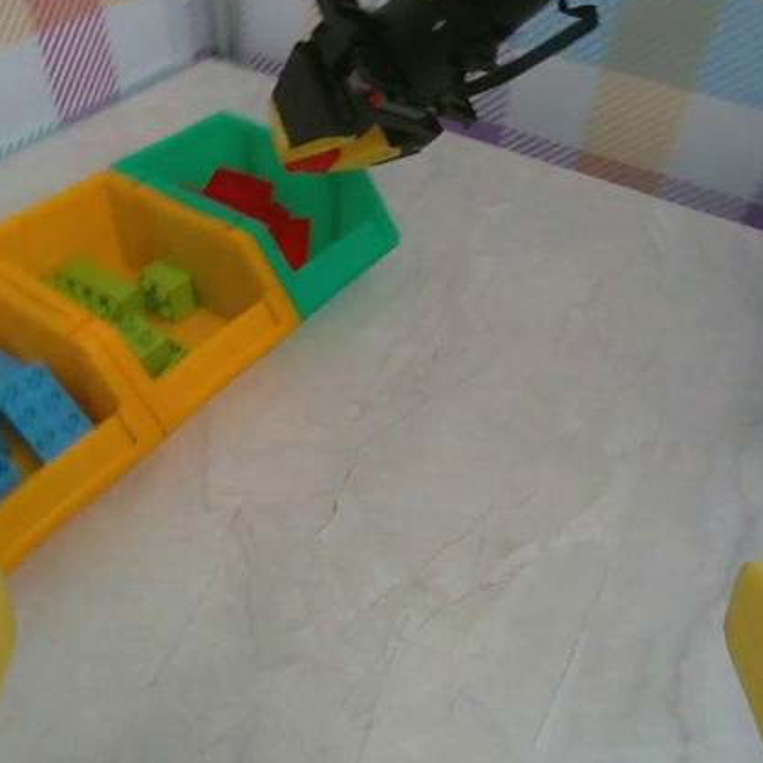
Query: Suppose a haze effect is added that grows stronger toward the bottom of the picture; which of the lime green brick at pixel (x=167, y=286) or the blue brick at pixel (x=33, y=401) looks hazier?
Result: the blue brick
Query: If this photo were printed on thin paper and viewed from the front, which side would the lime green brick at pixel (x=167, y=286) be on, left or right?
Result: left
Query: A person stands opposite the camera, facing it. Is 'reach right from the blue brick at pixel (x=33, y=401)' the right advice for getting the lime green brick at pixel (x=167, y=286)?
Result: no
